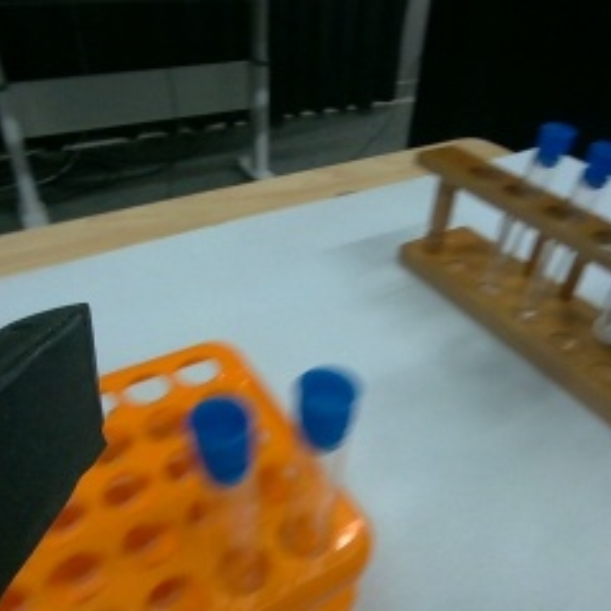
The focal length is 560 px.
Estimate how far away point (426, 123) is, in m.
1.558
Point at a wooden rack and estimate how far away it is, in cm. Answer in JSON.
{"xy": [591, 367], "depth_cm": 30.8}
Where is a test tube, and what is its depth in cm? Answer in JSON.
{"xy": [607, 154], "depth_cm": 27.1}
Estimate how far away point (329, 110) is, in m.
2.545
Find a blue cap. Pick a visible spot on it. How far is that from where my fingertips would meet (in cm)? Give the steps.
Where the fingertips would meet: at (360, 343), depth ≈ 11.4 cm
Blue cap: at (217, 418), depth ≈ 13.3 cm
Forward = object depth − fingertip depth = 13.3 − 11.4 = 1.9 cm
Right of the fingertips ≈ -3.3 cm
Down from the fingertips ≈ 1.9 cm
Total distance = √(forward² + right² + down²) = √(1.9² + (-3.3)² + 1.9²) = 4.3 cm
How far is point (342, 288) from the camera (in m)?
0.381
